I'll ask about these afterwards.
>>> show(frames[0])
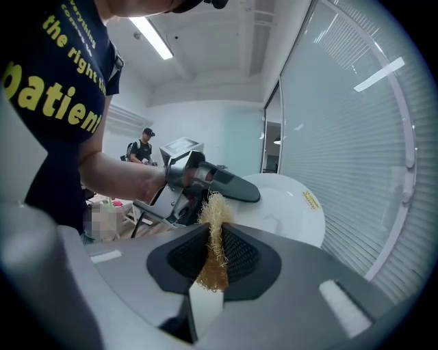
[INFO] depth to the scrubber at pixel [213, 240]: 0.3 feet
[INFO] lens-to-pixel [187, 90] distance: 7.1 feet
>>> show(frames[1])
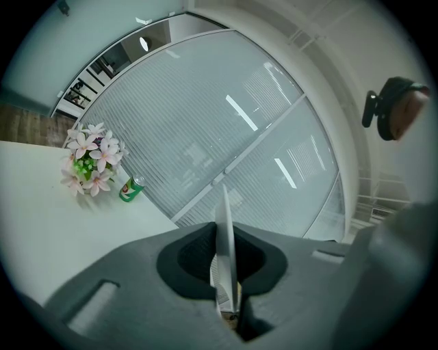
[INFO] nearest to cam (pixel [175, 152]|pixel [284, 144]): Pixel [175, 152]
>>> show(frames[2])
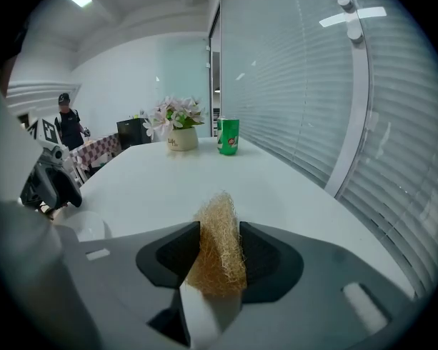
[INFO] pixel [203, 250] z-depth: 0.3 feet
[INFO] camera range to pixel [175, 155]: 1.1 feet
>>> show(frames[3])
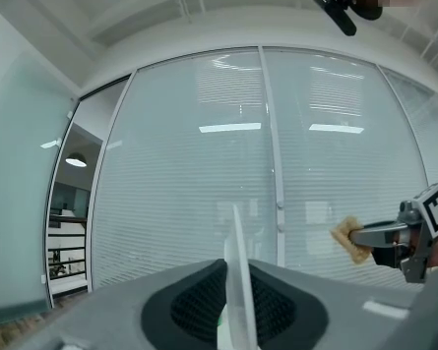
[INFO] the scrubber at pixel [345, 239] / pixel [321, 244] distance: 1.5 feet
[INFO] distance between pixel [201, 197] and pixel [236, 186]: 0.6 feet
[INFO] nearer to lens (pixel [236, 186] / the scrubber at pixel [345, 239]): The scrubber at pixel [345, 239]
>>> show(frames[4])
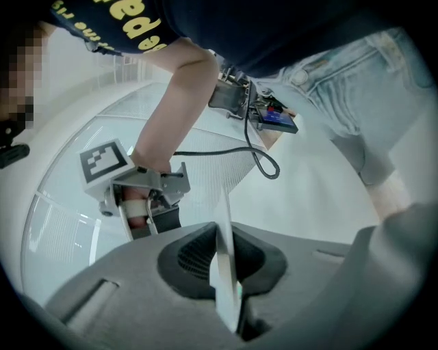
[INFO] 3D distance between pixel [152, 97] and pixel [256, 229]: 7.7 feet
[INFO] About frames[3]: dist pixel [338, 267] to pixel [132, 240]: 3.4 feet
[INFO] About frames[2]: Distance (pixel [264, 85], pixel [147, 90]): 6.7 feet
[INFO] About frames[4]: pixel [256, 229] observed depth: 0.3 feet
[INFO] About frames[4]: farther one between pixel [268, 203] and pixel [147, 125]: Pixel [268, 203]
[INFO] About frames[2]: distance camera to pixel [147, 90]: 4.4 feet
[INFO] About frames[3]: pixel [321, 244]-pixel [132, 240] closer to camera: Pixel [321, 244]
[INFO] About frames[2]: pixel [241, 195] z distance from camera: 0.6 feet
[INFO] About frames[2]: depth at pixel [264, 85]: 1.2 feet
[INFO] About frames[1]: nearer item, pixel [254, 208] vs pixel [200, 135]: Pixel [200, 135]
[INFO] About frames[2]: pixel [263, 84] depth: 1.2 feet
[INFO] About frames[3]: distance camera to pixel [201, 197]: 2.3 feet
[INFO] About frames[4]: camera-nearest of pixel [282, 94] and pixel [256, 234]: Pixel [256, 234]
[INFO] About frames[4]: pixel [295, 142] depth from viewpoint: 0.9 feet
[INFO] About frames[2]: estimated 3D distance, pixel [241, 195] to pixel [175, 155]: 0.9 feet
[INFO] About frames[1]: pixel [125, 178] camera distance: 1.4 feet
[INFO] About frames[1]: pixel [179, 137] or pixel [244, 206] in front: Pixel [179, 137]
